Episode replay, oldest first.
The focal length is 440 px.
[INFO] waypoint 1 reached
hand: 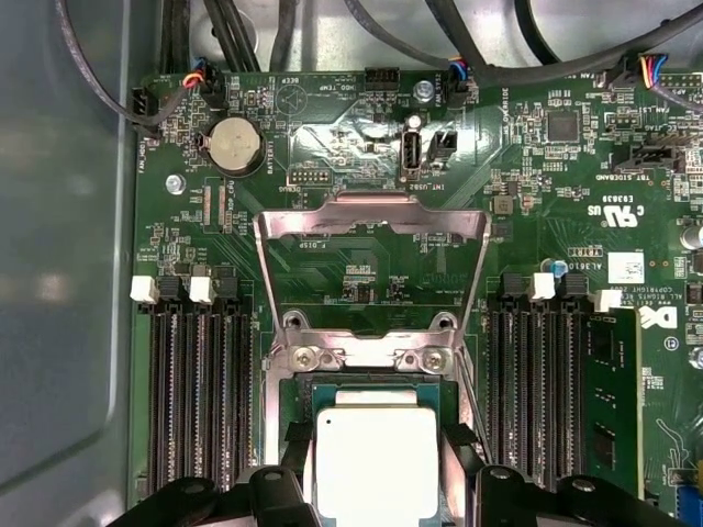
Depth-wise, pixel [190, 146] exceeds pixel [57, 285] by 3.7 cm.
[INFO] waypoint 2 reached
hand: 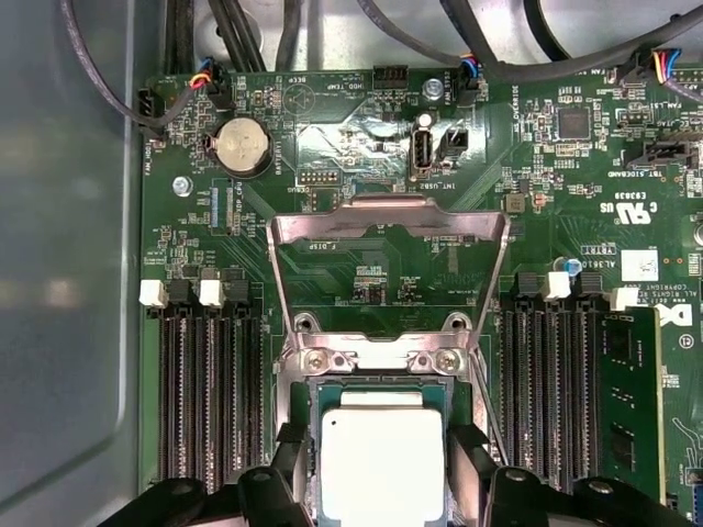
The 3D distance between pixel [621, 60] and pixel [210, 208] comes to 16.0 cm.
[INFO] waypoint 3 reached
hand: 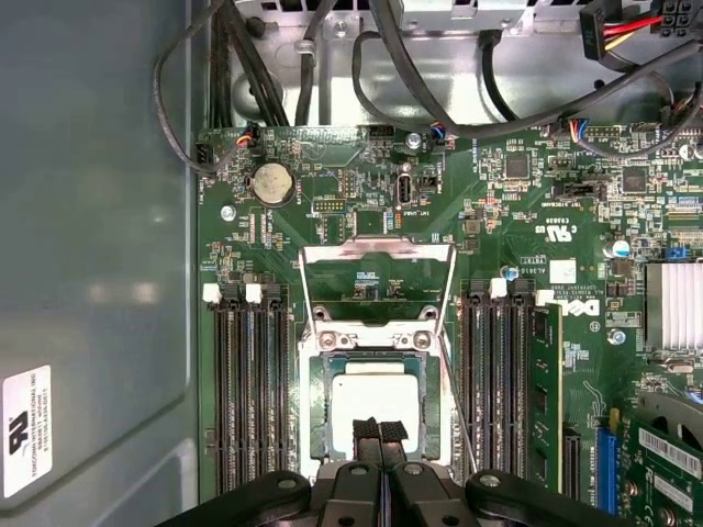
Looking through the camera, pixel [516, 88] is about 23.1 cm away.
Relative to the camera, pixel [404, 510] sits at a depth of 9.5 cm.
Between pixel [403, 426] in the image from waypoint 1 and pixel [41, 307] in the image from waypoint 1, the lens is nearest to pixel [41, 307] in the image from waypoint 1.
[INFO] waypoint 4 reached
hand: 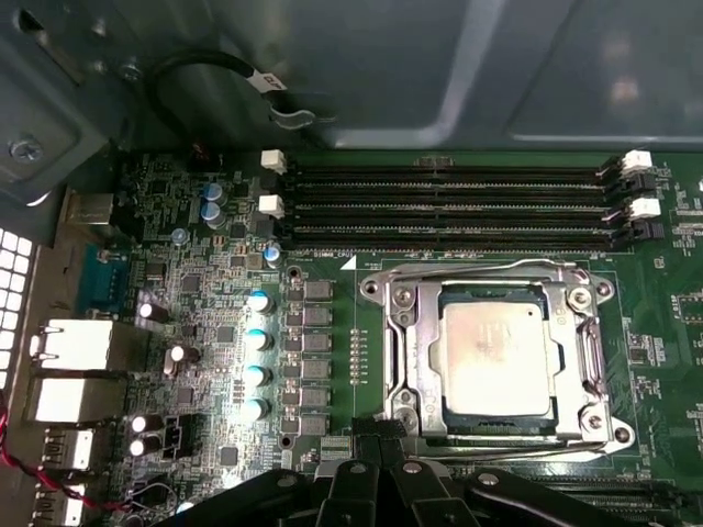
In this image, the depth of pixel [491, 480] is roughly 10.4 cm.
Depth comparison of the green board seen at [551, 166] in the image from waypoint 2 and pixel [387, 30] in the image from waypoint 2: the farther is the green board seen at [551, 166] in the image from waypoint 2.
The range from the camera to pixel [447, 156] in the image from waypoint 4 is 19.2 cm.
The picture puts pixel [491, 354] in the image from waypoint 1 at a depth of 15.7 cm.
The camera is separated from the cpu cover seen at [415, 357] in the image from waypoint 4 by 16.5 cm.
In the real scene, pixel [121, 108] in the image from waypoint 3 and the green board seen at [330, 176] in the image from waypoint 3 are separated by 9.8 cm, point to point.
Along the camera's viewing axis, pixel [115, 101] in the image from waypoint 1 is 14.3 cm out.
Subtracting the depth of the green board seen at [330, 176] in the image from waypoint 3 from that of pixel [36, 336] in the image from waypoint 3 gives -10.5 cm.
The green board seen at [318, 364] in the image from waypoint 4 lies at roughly 16.5 cm from the camera.
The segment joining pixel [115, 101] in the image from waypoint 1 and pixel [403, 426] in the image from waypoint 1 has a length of 14.6 cm.
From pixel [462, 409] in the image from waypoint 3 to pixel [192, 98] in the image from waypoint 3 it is 20.8 cm.
